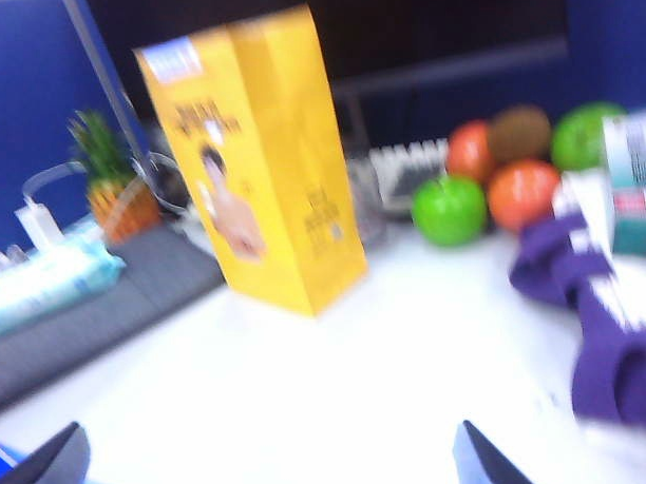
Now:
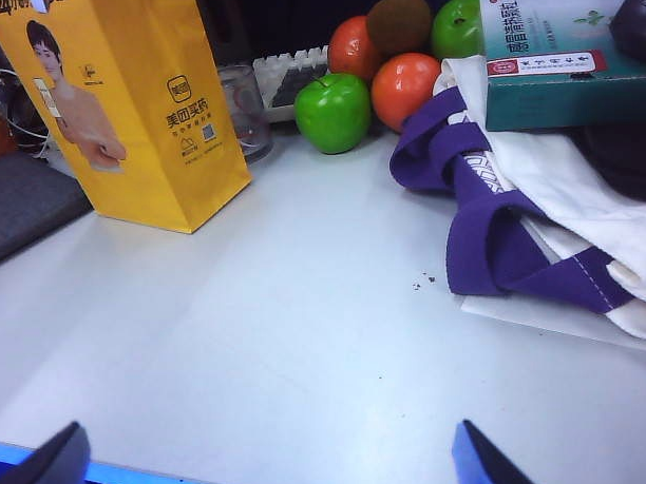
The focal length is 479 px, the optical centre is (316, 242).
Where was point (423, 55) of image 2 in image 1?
[542, 164]
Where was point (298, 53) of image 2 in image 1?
[412, 145]
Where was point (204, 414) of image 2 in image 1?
out of view
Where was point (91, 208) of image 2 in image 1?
[224, 282]
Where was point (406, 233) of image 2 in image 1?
[525, 345]
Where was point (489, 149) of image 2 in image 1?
[614, 276]
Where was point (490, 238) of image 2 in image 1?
[617, 374]
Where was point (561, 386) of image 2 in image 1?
out of view
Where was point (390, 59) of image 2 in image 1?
[507, 165]
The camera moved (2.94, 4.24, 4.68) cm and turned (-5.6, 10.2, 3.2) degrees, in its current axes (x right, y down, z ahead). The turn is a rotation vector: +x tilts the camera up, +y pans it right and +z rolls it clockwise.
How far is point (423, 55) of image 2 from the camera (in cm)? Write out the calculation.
Match in image 1: (542, 164)
Lens distortion: small
Without the rotation = (542, 164) rotated by (5.6, -10.2, -3.2) degrees = (443, 112)
Shift in y = 112 - 55 = 57 px
Pixels from centre = 112 - 242 = -130 px
Depth = (focal length × move down - pixels from centre × move ahead) / shift = (479 × 4.24 - (-130) × 4.68) / 57 = (2030.96 - (-608.4)) / 57 = 2639.36 / 57 = 46.3 cm
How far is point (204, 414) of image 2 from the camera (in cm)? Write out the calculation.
Match in image 1: out of view, so can't triangulate
Estimated depth ≈ 27.4 cm
